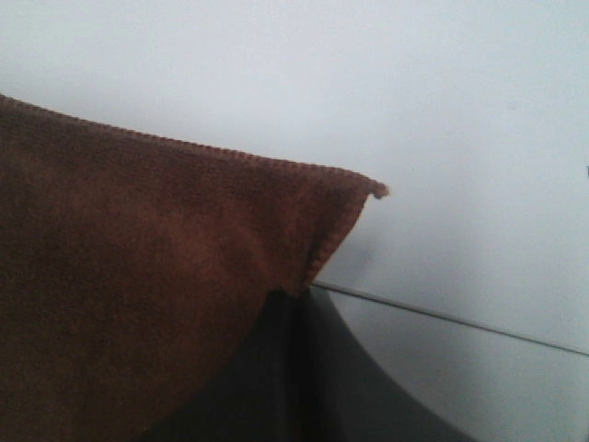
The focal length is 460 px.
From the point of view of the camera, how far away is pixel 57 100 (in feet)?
0.672

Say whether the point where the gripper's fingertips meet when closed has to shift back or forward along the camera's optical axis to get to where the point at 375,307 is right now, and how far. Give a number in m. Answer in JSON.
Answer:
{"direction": "forward", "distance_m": 0.072}

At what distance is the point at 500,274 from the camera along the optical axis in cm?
20.7

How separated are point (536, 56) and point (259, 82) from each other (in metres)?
0.159

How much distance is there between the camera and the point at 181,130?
209 millimetres

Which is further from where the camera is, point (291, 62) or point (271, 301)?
point (291, 62)

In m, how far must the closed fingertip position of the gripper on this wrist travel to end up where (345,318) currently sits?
0.073

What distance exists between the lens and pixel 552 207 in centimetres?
22.5

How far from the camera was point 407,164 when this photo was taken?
221 mm

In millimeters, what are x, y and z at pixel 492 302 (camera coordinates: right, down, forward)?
(86, 42, 201)

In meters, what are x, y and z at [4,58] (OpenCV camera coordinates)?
(-0.131, -0.066, 0.209)

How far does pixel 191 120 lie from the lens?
21.2cm

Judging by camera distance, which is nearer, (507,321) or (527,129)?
(507,321)

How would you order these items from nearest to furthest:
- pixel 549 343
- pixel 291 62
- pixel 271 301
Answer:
pixel 271 301 < pixel 549 343 < pixel 291 62

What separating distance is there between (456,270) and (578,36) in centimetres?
17.4

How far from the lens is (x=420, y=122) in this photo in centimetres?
23.2

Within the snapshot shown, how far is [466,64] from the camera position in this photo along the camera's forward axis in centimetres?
25.1

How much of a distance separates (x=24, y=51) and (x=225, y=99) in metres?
0.093

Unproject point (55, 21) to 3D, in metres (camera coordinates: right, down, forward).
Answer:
(-0.113, -0.087, 0.221)

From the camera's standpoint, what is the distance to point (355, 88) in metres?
0.233

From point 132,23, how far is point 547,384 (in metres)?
0.247

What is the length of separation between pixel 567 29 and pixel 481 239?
15.5 centimetres

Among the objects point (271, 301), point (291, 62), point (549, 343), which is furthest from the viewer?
point (291, 62)

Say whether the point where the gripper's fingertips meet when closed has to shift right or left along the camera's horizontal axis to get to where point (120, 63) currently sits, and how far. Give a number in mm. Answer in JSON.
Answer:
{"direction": "left", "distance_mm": 82}

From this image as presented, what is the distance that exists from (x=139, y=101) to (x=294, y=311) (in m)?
0.146

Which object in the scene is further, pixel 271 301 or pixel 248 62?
pixel 248 62

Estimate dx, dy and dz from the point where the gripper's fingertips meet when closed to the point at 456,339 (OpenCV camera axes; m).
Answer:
(0.067, 0.024, 0.071)
